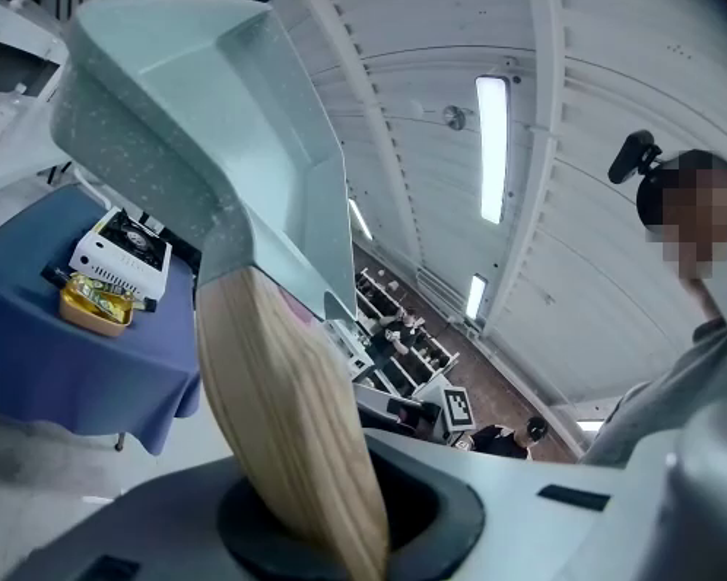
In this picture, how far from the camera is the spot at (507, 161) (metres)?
About 1.333 metres.
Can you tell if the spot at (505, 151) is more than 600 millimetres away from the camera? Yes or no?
yes
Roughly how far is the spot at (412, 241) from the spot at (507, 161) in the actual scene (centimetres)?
approx 299.2 centimetres
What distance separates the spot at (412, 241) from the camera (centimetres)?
Depth: 432.4 centimetres.
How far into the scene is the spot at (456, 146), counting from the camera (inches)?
80.7 inches or so.
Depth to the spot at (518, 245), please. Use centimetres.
Depth: 203.9 centimetres.
